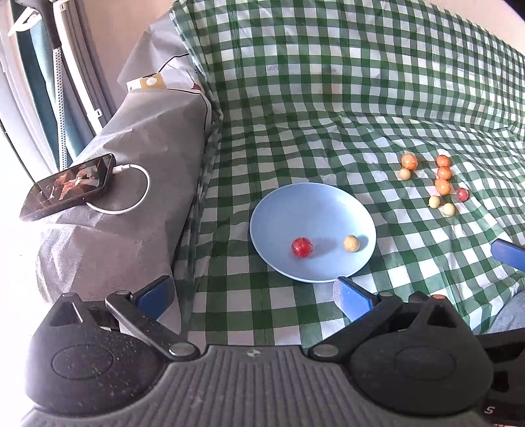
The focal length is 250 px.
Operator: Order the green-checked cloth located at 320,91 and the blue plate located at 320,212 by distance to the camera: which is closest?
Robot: The blue plate
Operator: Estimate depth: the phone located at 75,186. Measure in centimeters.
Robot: ~24.4 centimeters
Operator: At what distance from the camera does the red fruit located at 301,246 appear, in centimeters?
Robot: ~34.1 centimeters
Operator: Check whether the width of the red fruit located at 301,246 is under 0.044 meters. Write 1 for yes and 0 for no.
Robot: 1
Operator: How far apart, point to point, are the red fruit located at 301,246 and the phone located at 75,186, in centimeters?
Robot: ~31.7 centimeters
